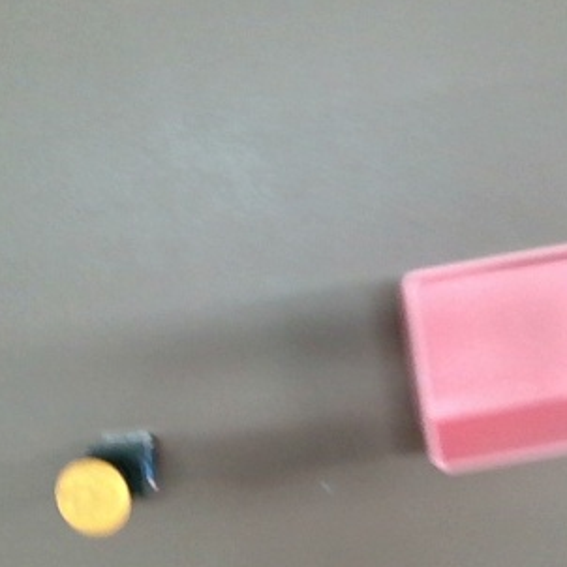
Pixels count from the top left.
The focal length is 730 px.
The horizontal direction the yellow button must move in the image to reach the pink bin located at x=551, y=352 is right.
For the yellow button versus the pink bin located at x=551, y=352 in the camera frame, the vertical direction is down.
